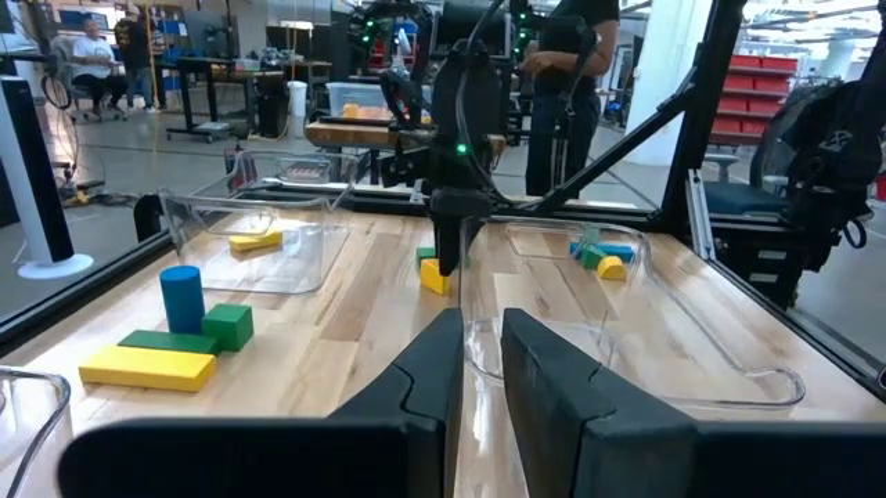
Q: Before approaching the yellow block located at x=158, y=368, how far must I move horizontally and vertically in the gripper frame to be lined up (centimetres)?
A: 22.5 left, then 13.8 down
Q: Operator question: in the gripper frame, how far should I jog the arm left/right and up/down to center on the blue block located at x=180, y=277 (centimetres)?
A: 23.0 left, then 8.9 down
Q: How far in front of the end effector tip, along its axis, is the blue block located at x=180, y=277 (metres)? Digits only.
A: 0.241
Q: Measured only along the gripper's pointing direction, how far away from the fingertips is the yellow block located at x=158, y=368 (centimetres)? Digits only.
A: 18.4
